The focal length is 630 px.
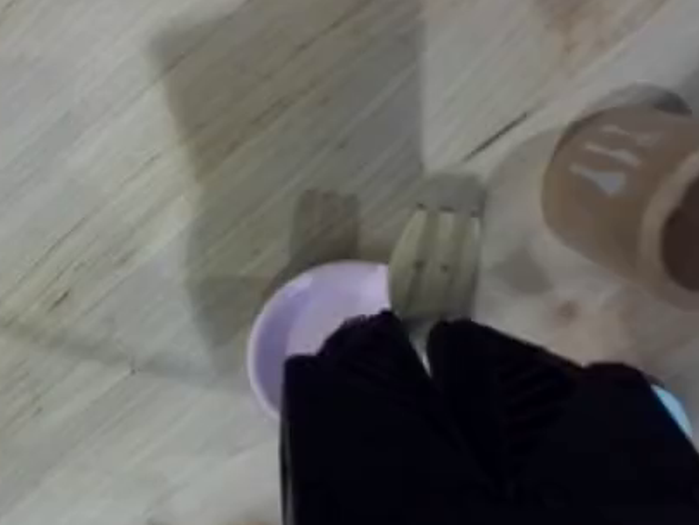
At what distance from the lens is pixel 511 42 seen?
233mm

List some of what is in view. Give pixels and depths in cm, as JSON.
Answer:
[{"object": "fork", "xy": [437, 263], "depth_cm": 20.1}]

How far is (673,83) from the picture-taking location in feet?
0.829

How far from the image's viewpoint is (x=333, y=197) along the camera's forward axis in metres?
0.236

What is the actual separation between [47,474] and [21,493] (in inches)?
0.57

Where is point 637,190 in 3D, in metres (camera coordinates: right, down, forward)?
(0.087, -0.022, 0.206)

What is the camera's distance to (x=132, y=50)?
8.00 inches

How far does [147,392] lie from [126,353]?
2.0 centimetres

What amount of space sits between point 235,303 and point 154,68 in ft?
0.296

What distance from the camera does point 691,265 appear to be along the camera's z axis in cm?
22.4

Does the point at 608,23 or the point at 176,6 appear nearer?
the point at 176,6

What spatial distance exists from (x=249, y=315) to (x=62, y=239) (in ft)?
0.247

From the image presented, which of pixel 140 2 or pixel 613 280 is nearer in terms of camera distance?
pixel 140 2

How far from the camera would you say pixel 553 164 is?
0.250 m

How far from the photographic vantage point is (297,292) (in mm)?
234

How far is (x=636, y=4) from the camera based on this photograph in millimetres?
239

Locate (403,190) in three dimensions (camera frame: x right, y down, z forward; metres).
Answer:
(0.020, -0.027, 0.242)

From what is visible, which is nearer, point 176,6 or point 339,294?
point 176,6
